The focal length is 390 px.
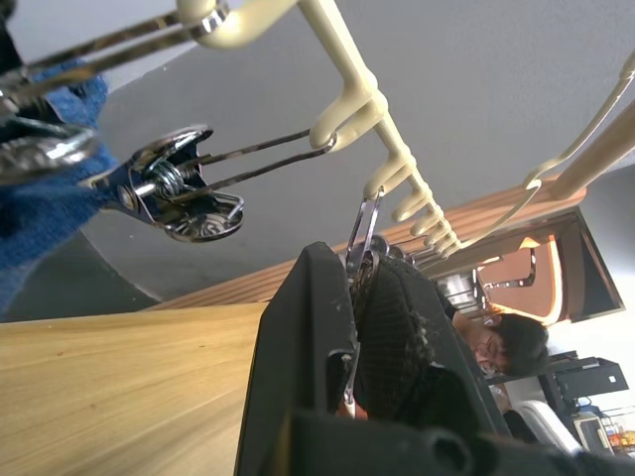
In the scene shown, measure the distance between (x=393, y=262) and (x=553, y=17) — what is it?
1.986 ft

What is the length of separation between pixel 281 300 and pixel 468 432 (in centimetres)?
4.0

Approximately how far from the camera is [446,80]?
58.7 centimetres

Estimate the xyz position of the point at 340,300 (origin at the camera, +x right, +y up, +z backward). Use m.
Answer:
(0.004, -0.011, -0.070)

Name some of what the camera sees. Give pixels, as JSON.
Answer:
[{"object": "clip", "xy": [359, 243]}]

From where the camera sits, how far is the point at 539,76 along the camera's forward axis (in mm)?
540

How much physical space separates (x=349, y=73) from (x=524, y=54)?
552mm

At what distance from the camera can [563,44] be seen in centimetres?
52.1

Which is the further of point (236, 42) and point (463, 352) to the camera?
point (236, 42)

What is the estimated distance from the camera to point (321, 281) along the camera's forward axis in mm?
74

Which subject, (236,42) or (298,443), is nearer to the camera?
(298,443)

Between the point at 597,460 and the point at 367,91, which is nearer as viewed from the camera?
the point at 597,460

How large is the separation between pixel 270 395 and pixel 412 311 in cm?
2.9

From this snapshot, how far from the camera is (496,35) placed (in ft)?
1.785

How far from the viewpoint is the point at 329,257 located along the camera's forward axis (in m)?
0.083

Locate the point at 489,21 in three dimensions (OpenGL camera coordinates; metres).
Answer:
(0.243, 0.307, -0.540)

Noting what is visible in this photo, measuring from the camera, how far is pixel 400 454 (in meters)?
0.049

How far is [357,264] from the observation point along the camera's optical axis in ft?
0.328
